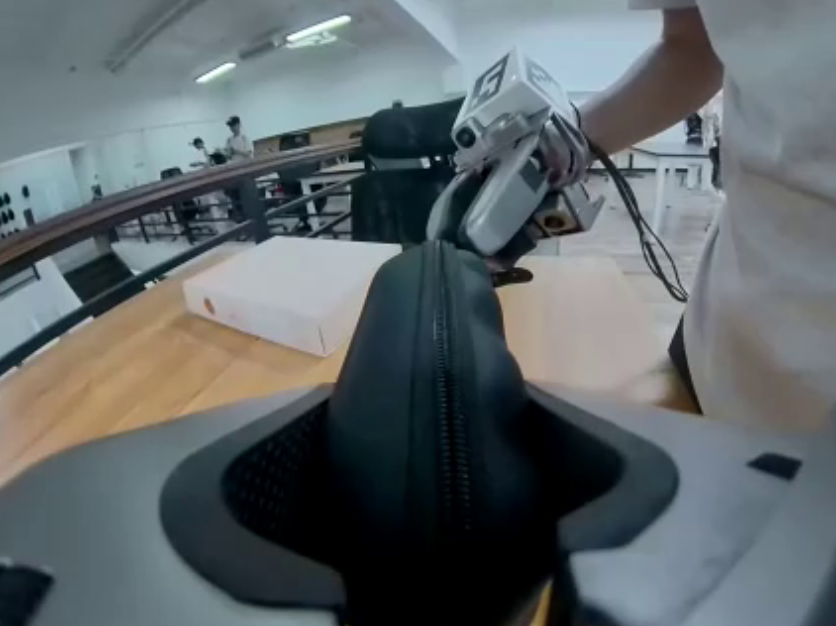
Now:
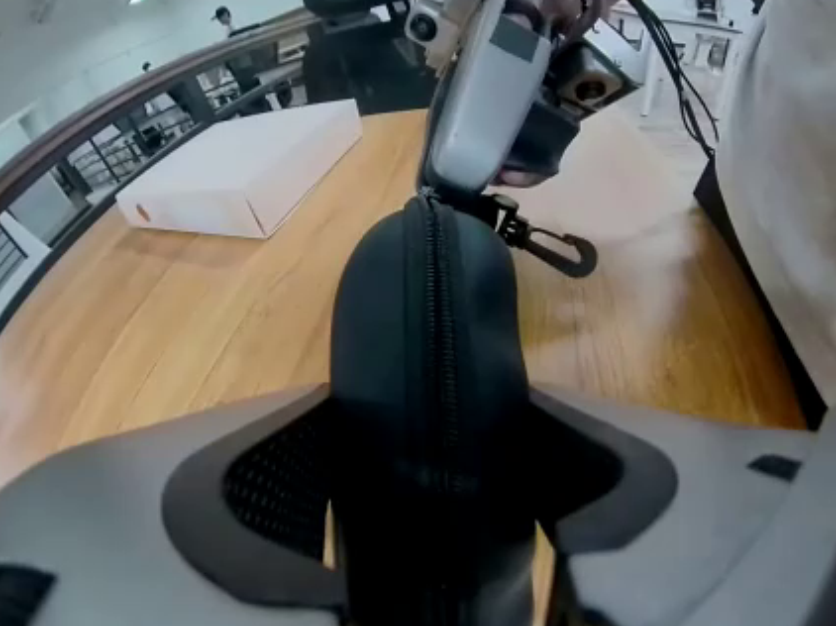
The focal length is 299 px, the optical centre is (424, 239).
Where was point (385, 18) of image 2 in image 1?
[426, 165]
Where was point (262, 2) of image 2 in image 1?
[311, 111]
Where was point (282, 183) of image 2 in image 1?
[343, 313]
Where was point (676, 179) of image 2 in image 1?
[651, 324]
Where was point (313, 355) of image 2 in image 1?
hidden
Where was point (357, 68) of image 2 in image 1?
[395, 212]
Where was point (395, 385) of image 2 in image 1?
on the gripper
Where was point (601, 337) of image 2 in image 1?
hidden
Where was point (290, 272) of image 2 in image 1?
hidden
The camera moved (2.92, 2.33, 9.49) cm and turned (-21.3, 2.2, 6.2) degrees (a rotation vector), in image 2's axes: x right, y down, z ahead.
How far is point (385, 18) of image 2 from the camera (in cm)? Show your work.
Same point in image 1: (426, 165)
Lens distortion: too large to triangulate
Depth by eye ≈ 60.7 cm
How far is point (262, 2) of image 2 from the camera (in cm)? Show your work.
Same point in image 1: (311, 111)
Lens distortion: too large to triangulate
Depth by eye ≈ 336.2 cm
